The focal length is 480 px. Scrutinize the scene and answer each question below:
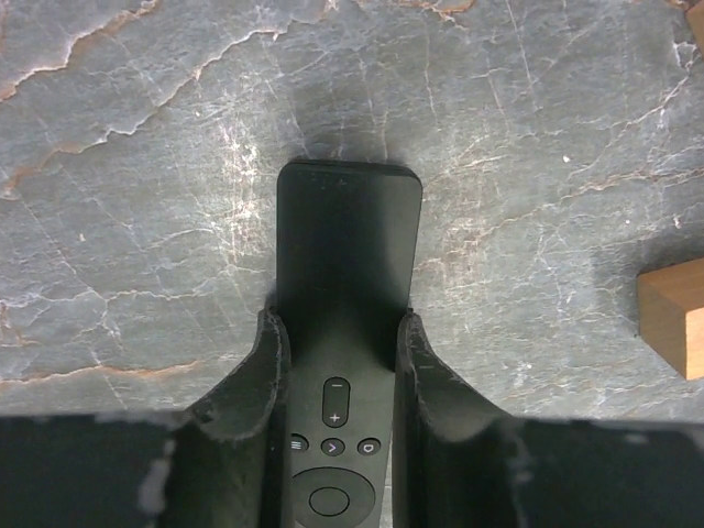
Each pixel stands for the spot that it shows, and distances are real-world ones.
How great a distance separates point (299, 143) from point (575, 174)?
8.0 centimetres

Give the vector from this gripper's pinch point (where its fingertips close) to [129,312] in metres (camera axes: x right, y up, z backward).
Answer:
(-0.070, 0.004, 0.000)

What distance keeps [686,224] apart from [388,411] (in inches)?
4.30

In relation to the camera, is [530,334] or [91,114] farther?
[530,334]

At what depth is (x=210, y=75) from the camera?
123 mm

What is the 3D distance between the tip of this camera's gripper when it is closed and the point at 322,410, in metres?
0.029

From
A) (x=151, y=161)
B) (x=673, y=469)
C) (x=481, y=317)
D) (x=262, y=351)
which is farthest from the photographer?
(x=481, y=317)

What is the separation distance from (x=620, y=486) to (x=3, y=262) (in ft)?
0.543

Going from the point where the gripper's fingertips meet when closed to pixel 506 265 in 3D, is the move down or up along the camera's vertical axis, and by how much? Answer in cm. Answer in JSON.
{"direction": "up", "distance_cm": 1.9}

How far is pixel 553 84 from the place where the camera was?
0.414ft

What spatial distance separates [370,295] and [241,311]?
0.043 m

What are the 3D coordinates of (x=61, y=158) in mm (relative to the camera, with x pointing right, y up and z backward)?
(-80, 29, -131)

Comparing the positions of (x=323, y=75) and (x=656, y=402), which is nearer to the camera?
(x=323, y=75)

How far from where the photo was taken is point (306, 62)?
0.403 feet

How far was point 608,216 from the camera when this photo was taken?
5.56 inches

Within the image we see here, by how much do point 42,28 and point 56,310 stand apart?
0.266ft

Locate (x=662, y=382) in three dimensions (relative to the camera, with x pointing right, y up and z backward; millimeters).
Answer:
(111, -42, -166)

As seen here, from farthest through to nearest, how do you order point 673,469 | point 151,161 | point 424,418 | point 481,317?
point 481,317, point 151,161, point 424,418, point 673,469

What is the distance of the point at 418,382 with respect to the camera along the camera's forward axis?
9.3 cm

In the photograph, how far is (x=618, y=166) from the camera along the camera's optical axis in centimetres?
13.5

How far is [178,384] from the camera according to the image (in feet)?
0.526

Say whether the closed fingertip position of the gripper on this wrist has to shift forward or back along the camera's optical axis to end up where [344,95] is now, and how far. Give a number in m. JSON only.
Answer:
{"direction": "back", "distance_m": 0.023}

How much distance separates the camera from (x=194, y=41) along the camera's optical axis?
12.0 cm

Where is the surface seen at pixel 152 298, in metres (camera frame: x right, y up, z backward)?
(-0.062, -0.011, -0.148)

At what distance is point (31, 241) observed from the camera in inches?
5.49

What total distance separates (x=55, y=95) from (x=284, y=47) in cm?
6.2

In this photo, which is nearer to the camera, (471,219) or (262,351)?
(262,351)
